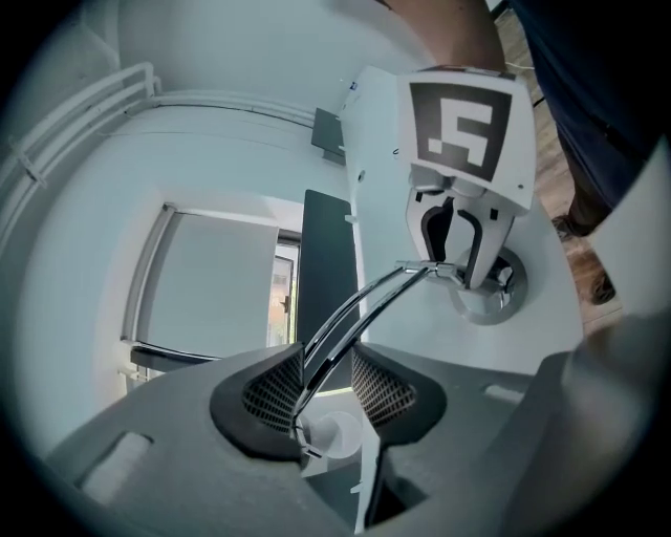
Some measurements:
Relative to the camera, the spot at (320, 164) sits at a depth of 1000mm.
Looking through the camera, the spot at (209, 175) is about 614mm away.
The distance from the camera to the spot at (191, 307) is 546mm.
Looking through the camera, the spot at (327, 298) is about 561mm away.
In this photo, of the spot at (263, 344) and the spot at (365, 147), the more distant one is the spot at (365, 147).
